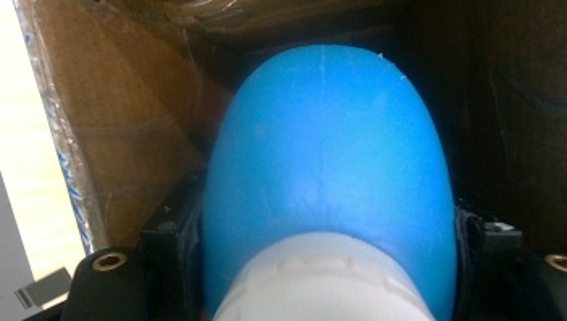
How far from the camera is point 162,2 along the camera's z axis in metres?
0.114

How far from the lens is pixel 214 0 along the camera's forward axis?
12.4 centimetres

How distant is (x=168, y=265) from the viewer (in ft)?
0.233

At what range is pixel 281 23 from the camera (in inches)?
6.41

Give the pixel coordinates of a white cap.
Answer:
(327, 307)

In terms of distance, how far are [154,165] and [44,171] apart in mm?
240

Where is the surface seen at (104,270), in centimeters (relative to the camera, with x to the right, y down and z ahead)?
(-3.3, 2.0, 6.2)

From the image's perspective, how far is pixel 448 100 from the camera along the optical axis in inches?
4.89

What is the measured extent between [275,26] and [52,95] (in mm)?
114

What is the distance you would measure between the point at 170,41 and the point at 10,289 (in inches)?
51.63

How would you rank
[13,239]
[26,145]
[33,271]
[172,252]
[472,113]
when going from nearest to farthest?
[172,252], [472,113], [26,145], [33,271], [13,239]

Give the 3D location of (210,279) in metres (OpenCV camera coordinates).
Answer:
(-0.016, 0.027, 0.078)

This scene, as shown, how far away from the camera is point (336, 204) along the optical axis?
7.2 cm

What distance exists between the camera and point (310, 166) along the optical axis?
74 mm

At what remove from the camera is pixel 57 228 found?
0.284 meters

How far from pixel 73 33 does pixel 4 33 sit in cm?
25.8

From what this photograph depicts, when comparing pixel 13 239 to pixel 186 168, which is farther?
pixel 13 239

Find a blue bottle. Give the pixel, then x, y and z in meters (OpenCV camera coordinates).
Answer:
(327,162), at (0.009, 0.000, 0.074)

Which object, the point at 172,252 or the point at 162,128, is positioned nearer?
the point at 172,252
